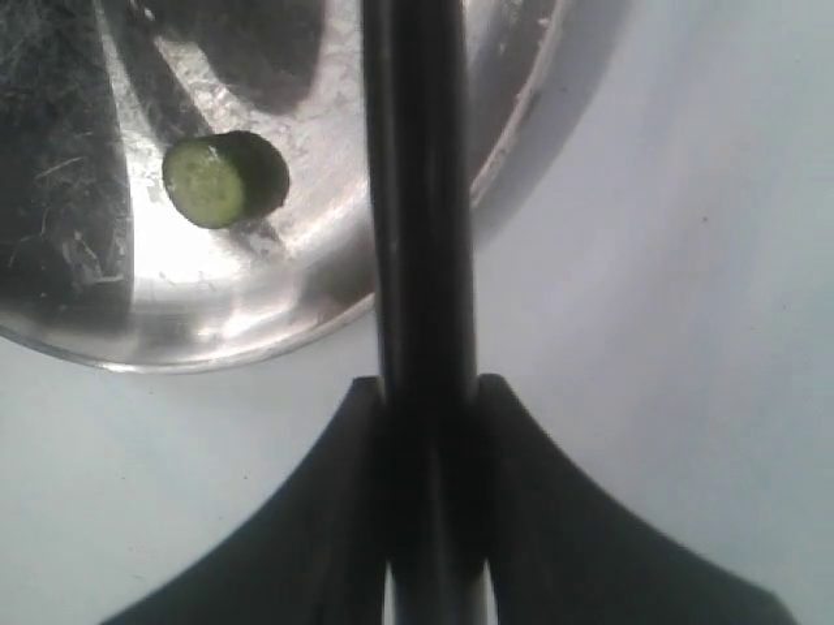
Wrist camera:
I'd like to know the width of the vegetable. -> The vegetable is roughly 3.2 cm across.
